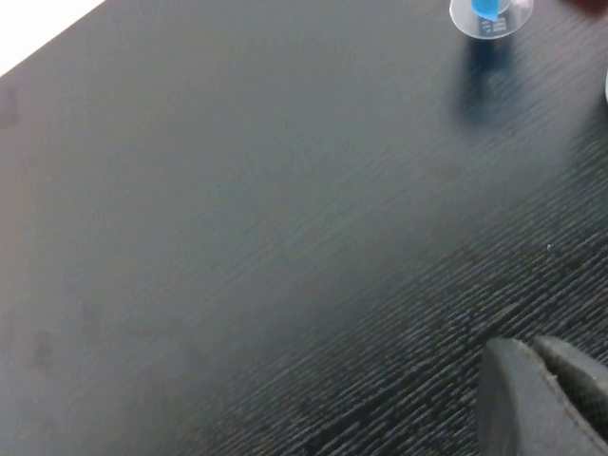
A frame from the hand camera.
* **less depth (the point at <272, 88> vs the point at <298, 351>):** the point at <298, 351>
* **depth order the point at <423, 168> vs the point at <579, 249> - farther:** the point at <423, 168>
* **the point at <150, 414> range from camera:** 0.380 m
